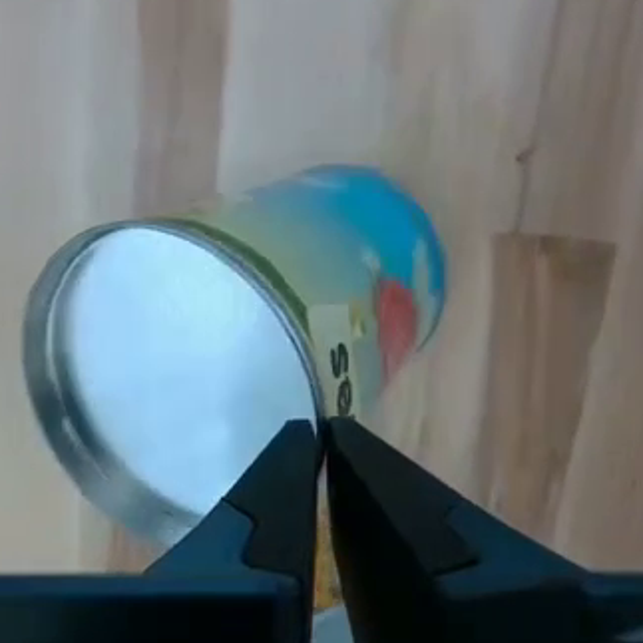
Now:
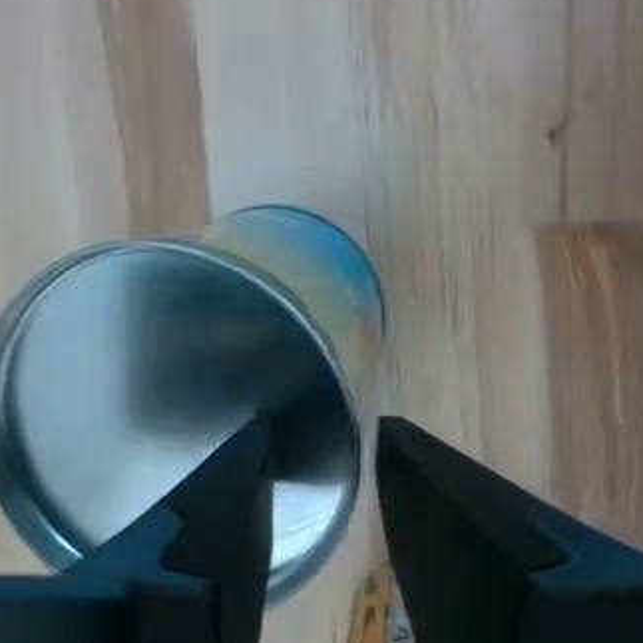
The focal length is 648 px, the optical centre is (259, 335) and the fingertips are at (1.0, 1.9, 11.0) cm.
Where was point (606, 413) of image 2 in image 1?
[525, 397]
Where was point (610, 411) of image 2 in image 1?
[528, 396]
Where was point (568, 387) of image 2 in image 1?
[500, 371]
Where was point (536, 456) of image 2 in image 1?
[466, 428]
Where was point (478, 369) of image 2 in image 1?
[431, 348]
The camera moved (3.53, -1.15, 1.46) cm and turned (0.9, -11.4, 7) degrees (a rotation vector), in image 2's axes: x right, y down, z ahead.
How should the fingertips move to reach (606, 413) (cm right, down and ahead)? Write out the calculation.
Same point in image 1: (525, 397)
Lens distortion: small
With the camera's turn undone = (525, 397) rotated by (-0.9, 11.4, -7) degrees = (699, 370)
Parallax in x = 699 - 606 = 93 px
Pixels from centre = 699 - 259 = 440 px
Depth = (focal length * move right - pixels from centre * move ahead) / parallax = (648 * 3.53 - 440 * 1.46) / 93 = (2287.44 - 642.4) / 93 = 1645.04 / 93 = 17.7 cm
Right of the camera = (x - centre x) * depth / focal length = (606 - 259) * 17.7 / 648 = 9.5 cm
Down from the camera = (y - centre y) * depth / focal length = (413 - 335) * 17.7 / 648 = 2.1 cm
Offset = (right, down, depth) - fingertips = (9.5, 2.1, 17.7) - (1.0, 1.9, 11.0) = (8.5, 0.2, 6.7) cm
Between the fingers? no
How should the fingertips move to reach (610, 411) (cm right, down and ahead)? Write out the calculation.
Same point in image 1: (528, 396)
Lens distortion: small
With the camera's turn undone = (528, 396) rotated by (-0.9, 11.4, -7) degrees = (702, 368)
Parallax in x = 702 - 610 = 92 px
Pixels from centre = 702 - 259 = 443 px
Depth = (focal length * move right - pixels from centre * move ahead) / parallax = (648 * 3.53 - 443 * 1.46) / 92 = (2287.44 - 646.78) / 92 = 1640.66 / 92 = 17.8 cm
Right of the camera = (x - centre x) * depth / focal length = (610 - 259) * 17.8 / 648 = 9.6 cm
Down from the camera = (y - centre y) * depth / focal length = (411 - 335) * 17.8 / 648 = 2.1 cm
Offset = (right, down, depth) - fingertips = (9.6, 2.1, 17.8) - (1.0, 1.9, 11.0) = (8.6, 0.2, 6.8) cm
Between the fingers? no
